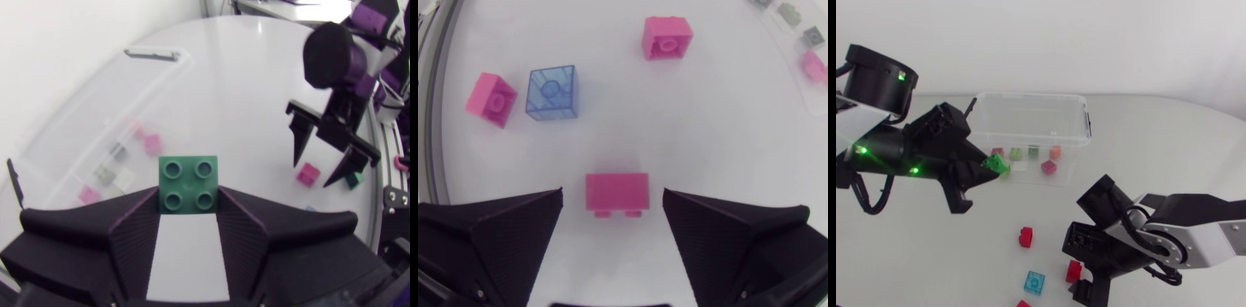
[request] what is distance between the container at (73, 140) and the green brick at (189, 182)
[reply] 298 millimetres
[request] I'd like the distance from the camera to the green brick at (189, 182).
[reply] 95 millimetres
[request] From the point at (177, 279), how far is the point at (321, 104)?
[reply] 452 millimetres
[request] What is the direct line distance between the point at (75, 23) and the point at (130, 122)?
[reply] 607 millimetres
